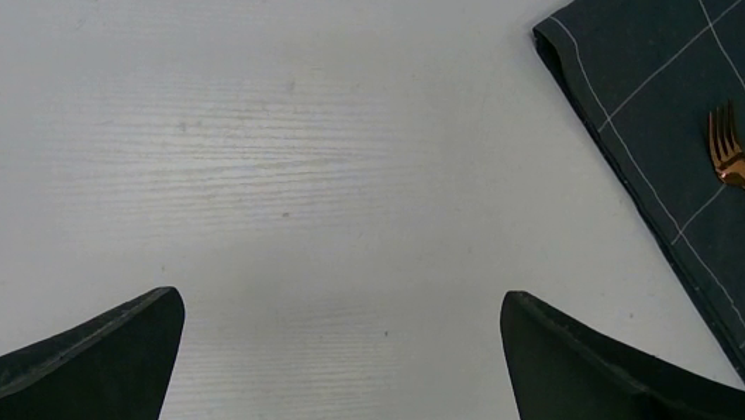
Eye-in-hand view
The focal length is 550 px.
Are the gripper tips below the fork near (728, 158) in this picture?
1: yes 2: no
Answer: 1
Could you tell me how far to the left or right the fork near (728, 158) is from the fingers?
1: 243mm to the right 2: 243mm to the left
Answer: 1
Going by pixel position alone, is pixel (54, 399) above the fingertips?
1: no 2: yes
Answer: 1
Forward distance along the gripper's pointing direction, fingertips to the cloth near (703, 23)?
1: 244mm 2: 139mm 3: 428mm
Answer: 1
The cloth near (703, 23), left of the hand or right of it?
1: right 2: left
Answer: 1
